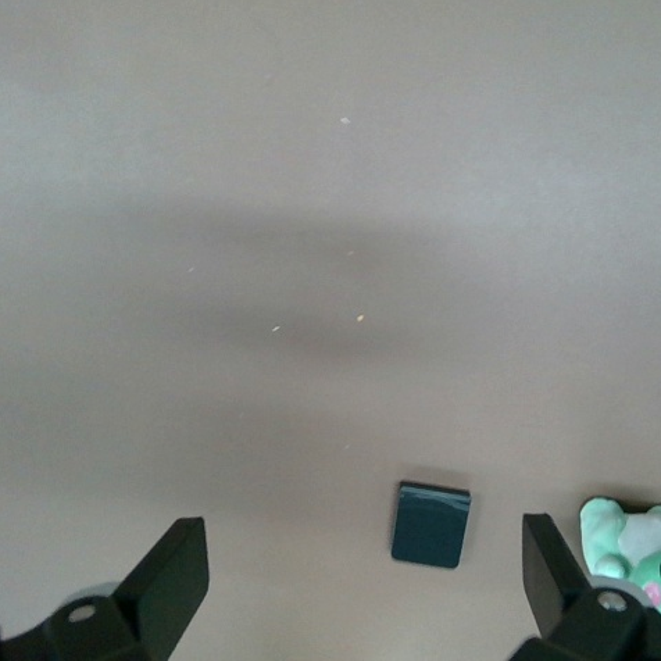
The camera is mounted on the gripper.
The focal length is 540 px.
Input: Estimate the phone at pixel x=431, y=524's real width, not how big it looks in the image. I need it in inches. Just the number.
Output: 2.9
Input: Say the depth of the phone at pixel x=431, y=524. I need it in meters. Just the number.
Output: 0.540
